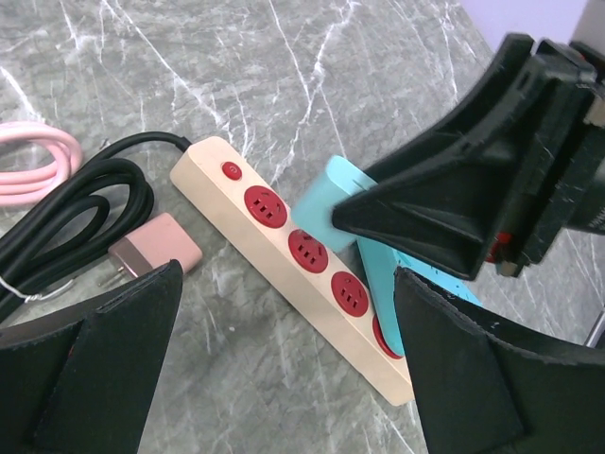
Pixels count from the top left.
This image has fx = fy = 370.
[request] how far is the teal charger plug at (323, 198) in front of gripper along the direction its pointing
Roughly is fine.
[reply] approx. 0.06 m
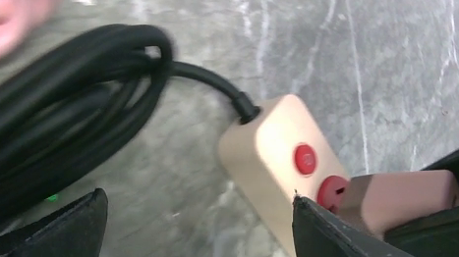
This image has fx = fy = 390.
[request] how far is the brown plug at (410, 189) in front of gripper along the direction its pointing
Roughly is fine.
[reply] approx. 0.01 m
